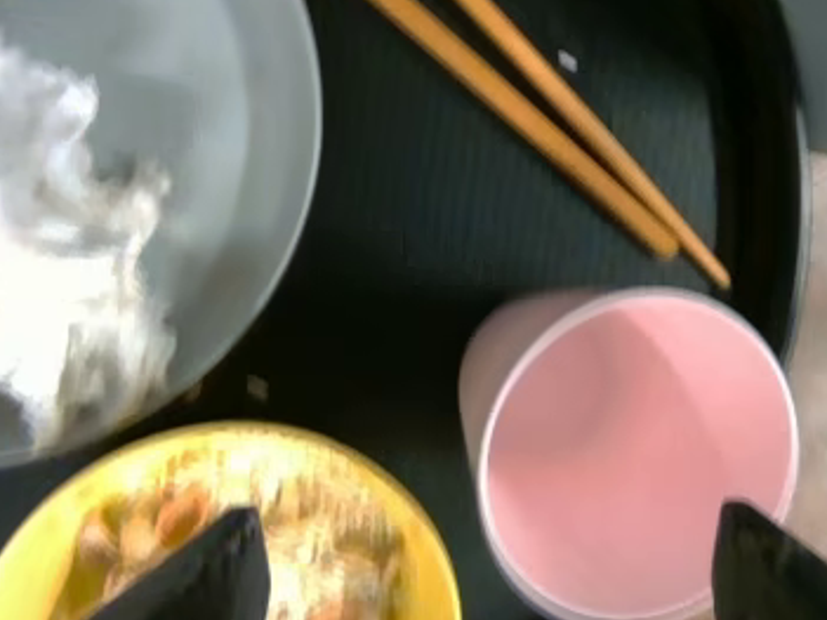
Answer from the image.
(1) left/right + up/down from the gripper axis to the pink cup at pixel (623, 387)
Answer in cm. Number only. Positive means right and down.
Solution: [+4.0, +6.4]
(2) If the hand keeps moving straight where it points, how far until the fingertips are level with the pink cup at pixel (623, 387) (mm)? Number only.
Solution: 126
